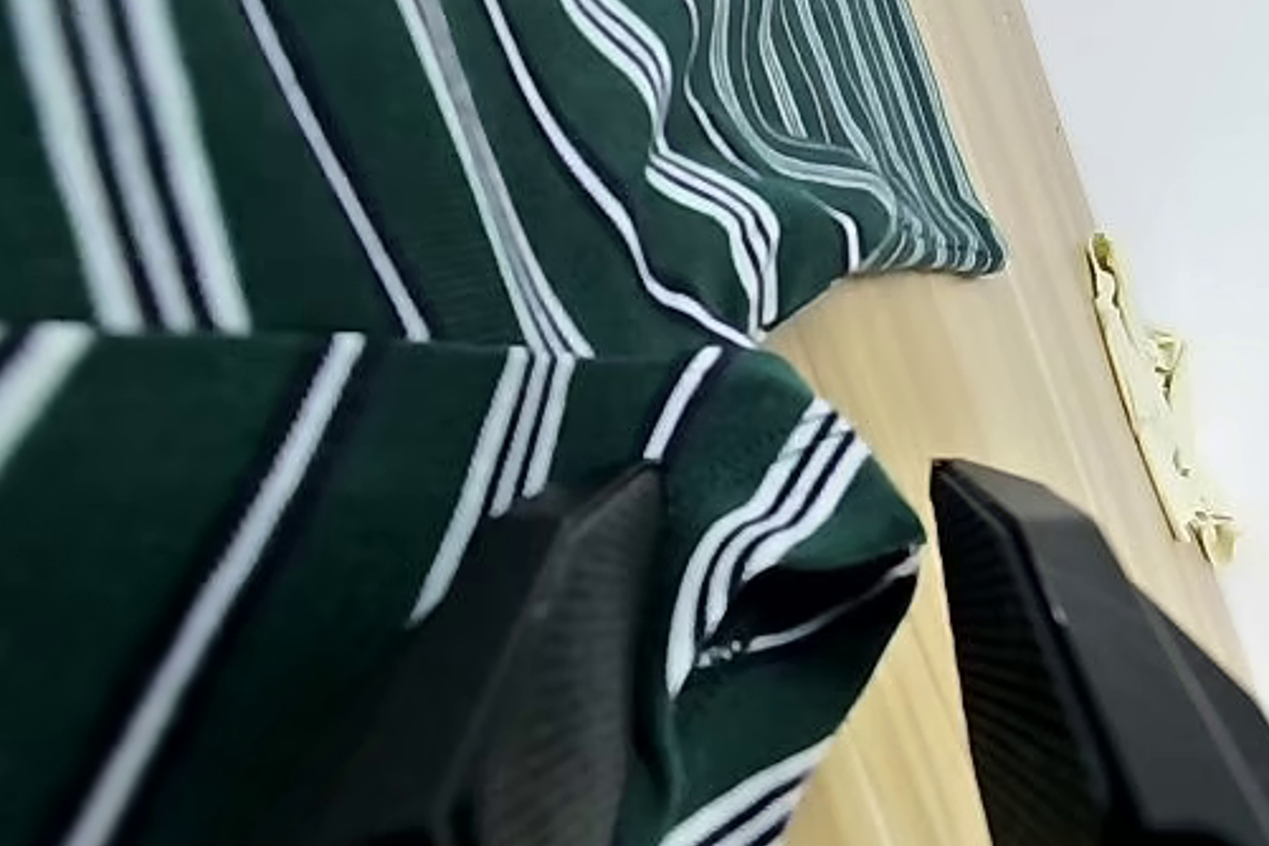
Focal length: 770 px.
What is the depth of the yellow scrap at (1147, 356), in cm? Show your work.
Actual size ≈ 25.1 cm
Edges: (1110, 235), (1212, 564)
Apparent size = sqrt((1212 - 1110)^2 + (564 - 235)^2) = 344 px
Depth = focal length * actual size / apparent size = 770 * 25.1 / 344 = 56.2 cm
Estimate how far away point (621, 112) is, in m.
0.142
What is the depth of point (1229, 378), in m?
0.548
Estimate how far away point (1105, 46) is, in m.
0.552
